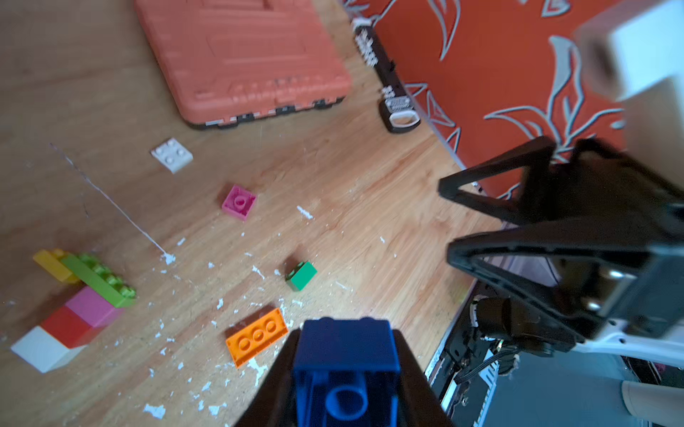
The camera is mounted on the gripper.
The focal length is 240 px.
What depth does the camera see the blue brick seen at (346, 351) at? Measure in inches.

2.9

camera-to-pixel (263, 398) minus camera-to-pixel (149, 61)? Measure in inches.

-10.8

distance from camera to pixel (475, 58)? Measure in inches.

20.1

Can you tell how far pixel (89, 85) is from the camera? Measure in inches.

11.8

